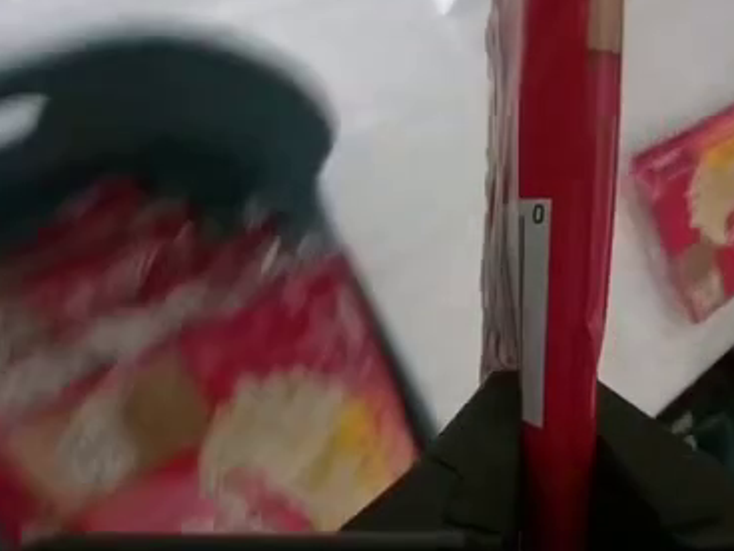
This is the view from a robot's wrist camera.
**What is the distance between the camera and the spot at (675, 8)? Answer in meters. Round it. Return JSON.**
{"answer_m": 0.38}

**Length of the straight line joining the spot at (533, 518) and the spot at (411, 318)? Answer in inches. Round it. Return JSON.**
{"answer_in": 10}

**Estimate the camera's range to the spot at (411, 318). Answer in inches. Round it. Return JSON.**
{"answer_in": 13}

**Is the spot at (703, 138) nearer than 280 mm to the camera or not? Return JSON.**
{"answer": false}

